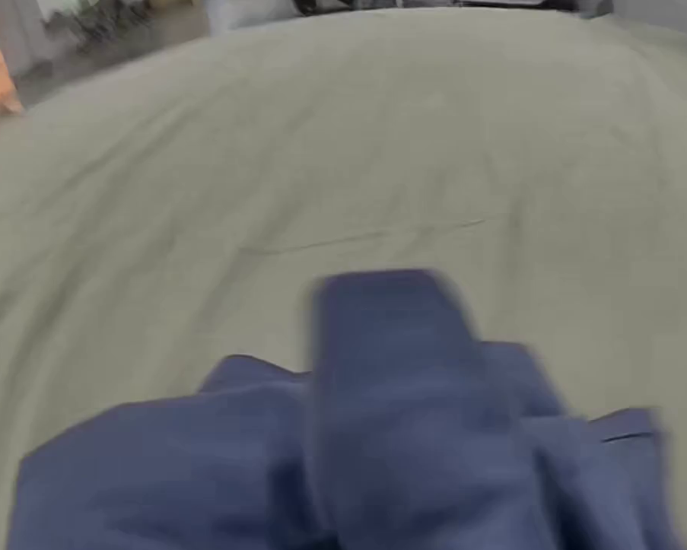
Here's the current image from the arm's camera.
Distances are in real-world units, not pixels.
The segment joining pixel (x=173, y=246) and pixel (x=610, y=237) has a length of 278mm.
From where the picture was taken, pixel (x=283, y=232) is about 268mm away.
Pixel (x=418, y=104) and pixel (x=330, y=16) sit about 597mm from each other.
